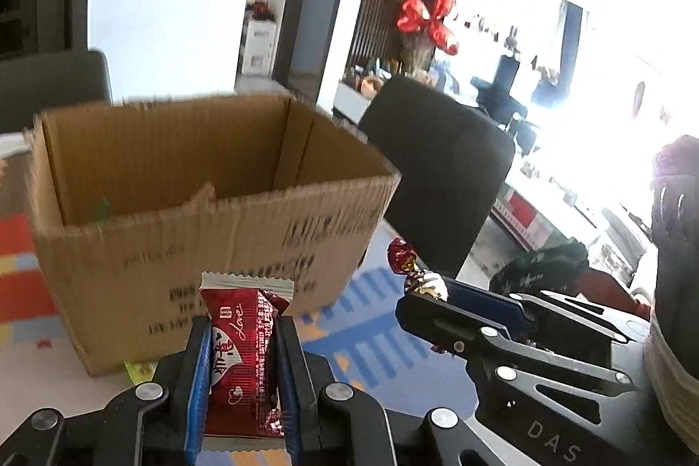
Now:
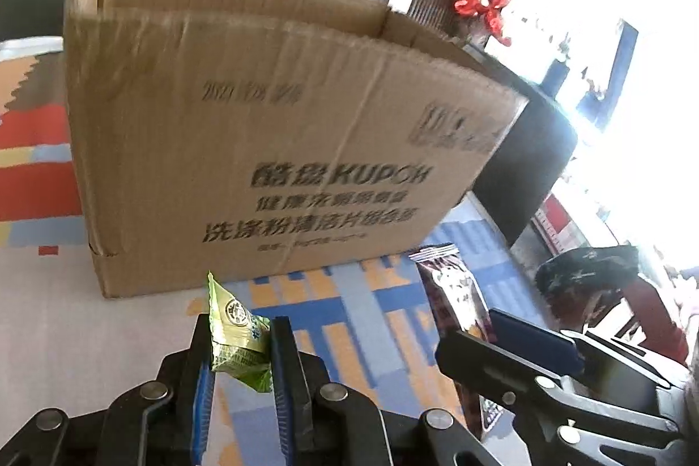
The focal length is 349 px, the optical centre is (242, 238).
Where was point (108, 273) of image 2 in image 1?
[89, 360]
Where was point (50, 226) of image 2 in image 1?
[42, 324]
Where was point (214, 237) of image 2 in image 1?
[156, 331]
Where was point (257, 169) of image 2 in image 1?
[171, 292]
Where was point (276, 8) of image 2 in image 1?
[189, 126]
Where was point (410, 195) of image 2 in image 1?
[304, 276]
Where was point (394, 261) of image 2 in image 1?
[315, 317]
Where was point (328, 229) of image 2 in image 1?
hidden
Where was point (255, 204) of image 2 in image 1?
[178, 309]
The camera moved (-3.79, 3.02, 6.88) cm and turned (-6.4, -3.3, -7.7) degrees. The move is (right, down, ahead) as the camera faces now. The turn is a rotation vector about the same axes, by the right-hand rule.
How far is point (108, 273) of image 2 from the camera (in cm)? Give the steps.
Match in image 1: (89, 360)
Lens distortion: too large to triangulate
Depth by eye ≈ 15.9 cm
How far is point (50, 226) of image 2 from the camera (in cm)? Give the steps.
Match in image 1: (42, 324)
Lens distortion: too large to triangulate
Depth by eye ≈ 20.6 cm
